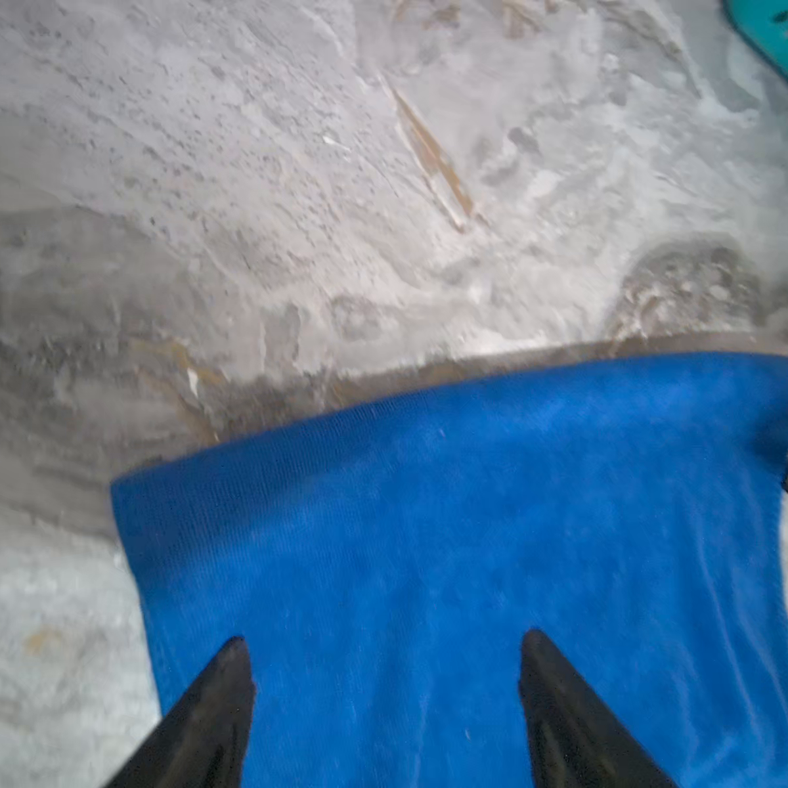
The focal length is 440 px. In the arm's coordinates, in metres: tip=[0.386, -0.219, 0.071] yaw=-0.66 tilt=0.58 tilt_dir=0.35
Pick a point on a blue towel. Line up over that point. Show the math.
Blue towel: at (565, 502)
Spot straight below the gripper: (323, 570)
Gap right in the image ≈ 0.102 m
Gap up in the image ≈ 0.014 m
Image right, in the arm's axes = (cos(yaw), sin(yaw)) = (cos(-0.66), sin(-0.66)) = (0.790, -0.613)
Image up, in the arm's axes = (-sin(yaw), cos(yaw)) = (0.613, 0.790)
Move = gap right × image right + gap up × image up = 0.102 × (0.790, -0.613) + 0.014 × (0.613, 0.790) = (0.089, -0.051) m
Goal = tip + move = (0.386, -0.219) + (0.089, -0.051) = (0.475, -0.270) m
Distance to move = √(0.089² + (-0.051)²) = 0.103 m
Lined up already (within 0.02 m)? 0.103 ≥ 0.02, so no
